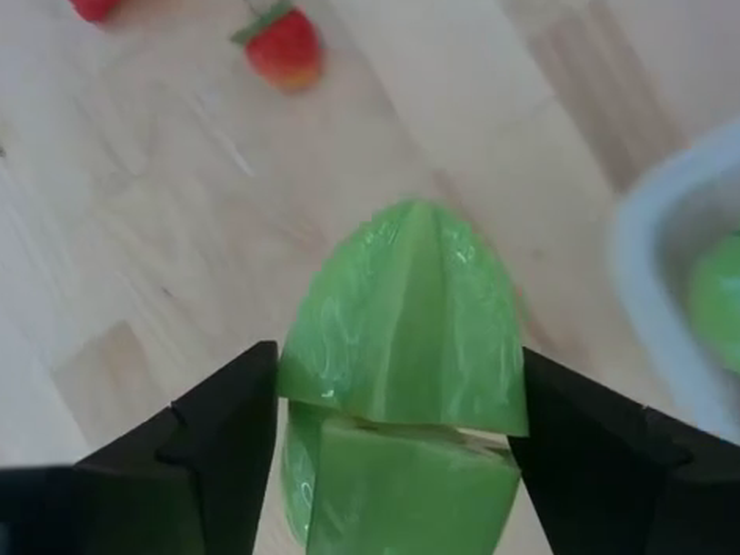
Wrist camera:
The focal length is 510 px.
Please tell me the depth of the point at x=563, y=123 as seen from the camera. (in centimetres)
17 centimetres
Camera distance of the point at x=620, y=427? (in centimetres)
7 centimetres
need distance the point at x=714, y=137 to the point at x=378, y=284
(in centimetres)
14 centimetres
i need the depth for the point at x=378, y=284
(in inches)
4 inches
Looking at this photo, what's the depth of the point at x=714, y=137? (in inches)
7 inches
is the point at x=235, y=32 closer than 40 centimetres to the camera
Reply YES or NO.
YES
